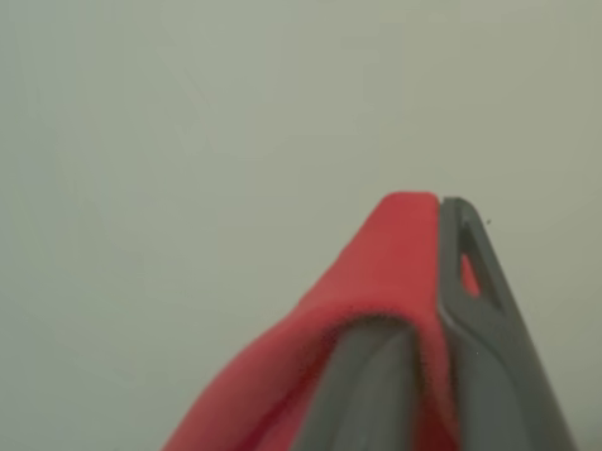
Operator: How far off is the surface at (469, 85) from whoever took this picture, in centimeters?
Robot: 58.1 cm
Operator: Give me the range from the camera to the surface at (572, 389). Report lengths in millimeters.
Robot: 659 mm
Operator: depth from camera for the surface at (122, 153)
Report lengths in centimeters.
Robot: 57.2 cm
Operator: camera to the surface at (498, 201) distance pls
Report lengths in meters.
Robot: 0.608 m
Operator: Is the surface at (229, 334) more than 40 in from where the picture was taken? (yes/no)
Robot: No
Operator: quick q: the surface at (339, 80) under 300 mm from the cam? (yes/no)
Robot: No
